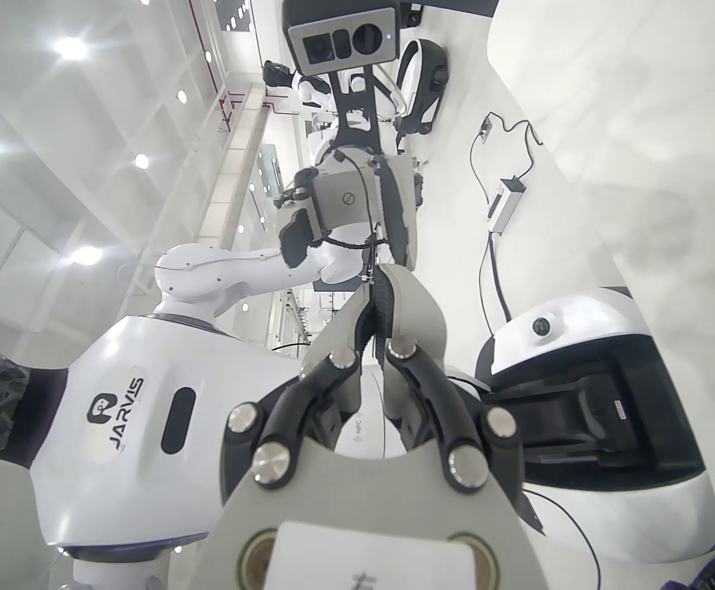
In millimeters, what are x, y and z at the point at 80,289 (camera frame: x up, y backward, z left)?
(-142, -3004, 3403)

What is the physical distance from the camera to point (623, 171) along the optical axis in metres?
0.20

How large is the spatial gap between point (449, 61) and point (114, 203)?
169.00 inches

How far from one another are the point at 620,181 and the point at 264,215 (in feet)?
22.09

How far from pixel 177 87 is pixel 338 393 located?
20.263ft

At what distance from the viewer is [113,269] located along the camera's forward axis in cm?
340.8

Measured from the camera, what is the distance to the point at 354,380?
80mm

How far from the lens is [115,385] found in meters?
0.28

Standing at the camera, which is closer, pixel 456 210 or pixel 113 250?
pixel 456 210

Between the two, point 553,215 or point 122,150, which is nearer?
point 553,215

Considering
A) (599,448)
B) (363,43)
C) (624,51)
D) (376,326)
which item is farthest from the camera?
(599,448)

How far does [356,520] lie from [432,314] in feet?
0.21

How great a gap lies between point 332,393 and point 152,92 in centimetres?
569.5

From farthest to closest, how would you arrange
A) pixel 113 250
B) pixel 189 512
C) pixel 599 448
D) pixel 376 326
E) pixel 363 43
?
pixel 113 250 > pixel 599 448 > pixel 189 512 > pixel 363 43 > pixel 376 326

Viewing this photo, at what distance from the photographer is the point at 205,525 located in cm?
27.8

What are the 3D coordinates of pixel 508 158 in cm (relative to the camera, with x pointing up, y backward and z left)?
(61.1, -134.2, -76.2)

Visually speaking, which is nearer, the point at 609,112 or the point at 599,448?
the point at 609,112

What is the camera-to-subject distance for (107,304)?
3334 millimetres

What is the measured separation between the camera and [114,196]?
11.118 feet

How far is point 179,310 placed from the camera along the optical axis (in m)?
0.42

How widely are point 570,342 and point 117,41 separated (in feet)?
18.51

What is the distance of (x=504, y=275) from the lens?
4.369 ft

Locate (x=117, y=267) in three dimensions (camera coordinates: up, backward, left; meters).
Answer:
(0.142, -3.458, 3.305)
